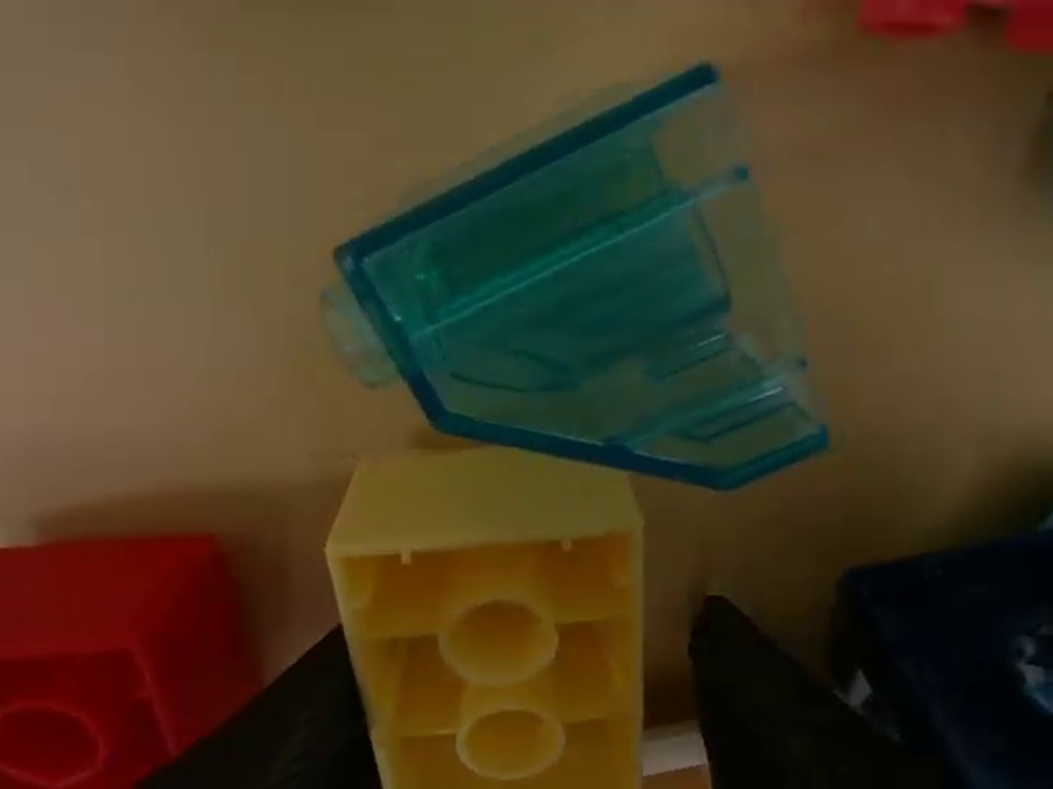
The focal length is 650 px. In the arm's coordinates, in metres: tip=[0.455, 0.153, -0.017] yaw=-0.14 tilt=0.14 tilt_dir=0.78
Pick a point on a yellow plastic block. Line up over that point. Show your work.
Yellow plastic block: pixel (497, 617)
Where the gripper would land: (543, 633)
Error right in the picture ≈ -0.007 m
Error up in the picture ≈ 0.016 m
Picture right, in the arm's axes = (cos(yaw), sin(yaw)) = (cos(-0.14), sin(-0.14)) = (0.990, -0.140)
Picture up, in the arm's axes = (-sin(yaw), cos(yaw)) = (0.140, 0.990)
Move = error right × picture right + error up × picture up = -0.007 × (0.990, -0.140) + 0.016 × (0.140, 0.990) = (-0.005, 0.017) m
Goal = tip + move = (0.455, 0.153) + (-0.005, 0.017) = (0.450, 0.170) m
Distance to move = √((-0.005)² + 0.017²) = 0.018 m
Lined up before moving (within 0.02 m)? 0.018 < 0.02, so yes
